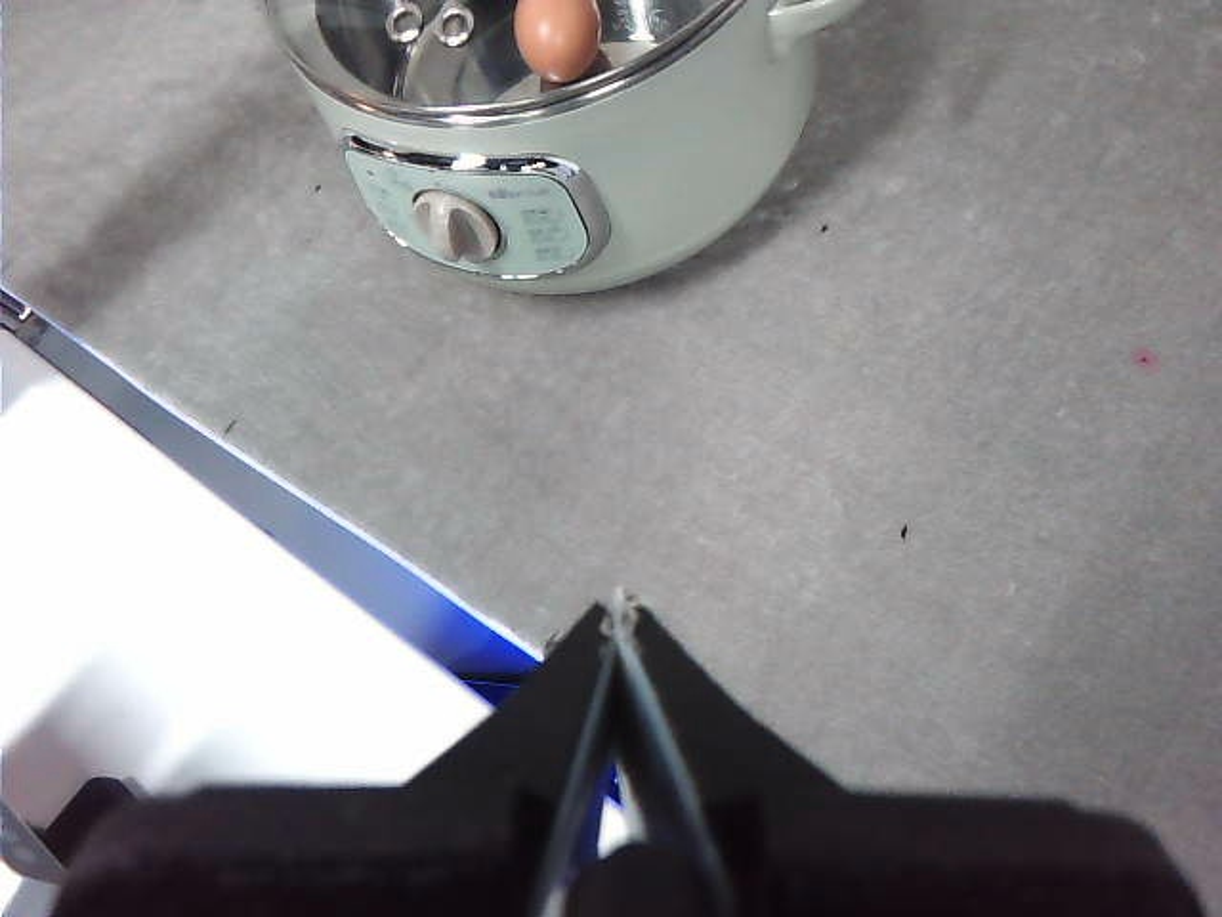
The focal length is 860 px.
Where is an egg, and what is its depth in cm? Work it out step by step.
Position in the image: (554, 29)
Endpoints: (516, 41), (598, 41)
Apparent size = 598 − 516 = 82 px
Physical size ≈ 3.9 cm
Distance from the camera = focal length × physical size ÷ apparent size = 860 × 3.9 ÷ 82 = 40.9 cm
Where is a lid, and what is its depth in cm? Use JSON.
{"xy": [405, 58], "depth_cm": 45.2}
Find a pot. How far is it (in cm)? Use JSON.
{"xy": [527, 182], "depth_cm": 34.4}
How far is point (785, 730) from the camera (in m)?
0.35
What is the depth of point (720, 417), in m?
0.41
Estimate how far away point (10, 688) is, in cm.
41.7
